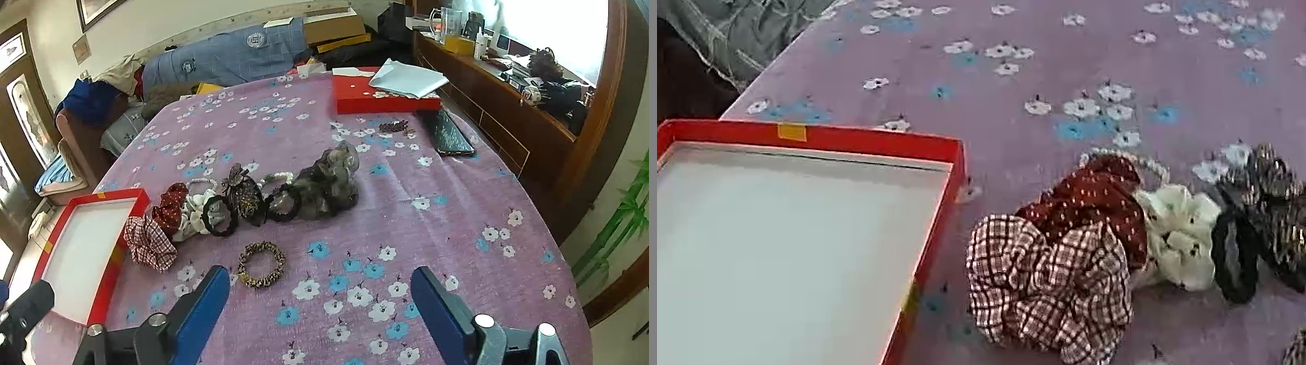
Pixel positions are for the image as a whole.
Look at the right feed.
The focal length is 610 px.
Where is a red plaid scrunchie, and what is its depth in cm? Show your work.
Location: (1052, 280)
Opposite edges: (968, 288), (1131, 300)
Span in pixels = √((1131 - 968)² + (300 - 288)²) = 163 px
Physical span ≈ 8.5 cm
Distance = focal length · physical span / span in pixels = 610 · 8.5 / 163 = 31.8 cm
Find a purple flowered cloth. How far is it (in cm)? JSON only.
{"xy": [1087, 37], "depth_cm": 56.5}
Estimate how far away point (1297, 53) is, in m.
0.54
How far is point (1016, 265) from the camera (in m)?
0.30
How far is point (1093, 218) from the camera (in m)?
0.33
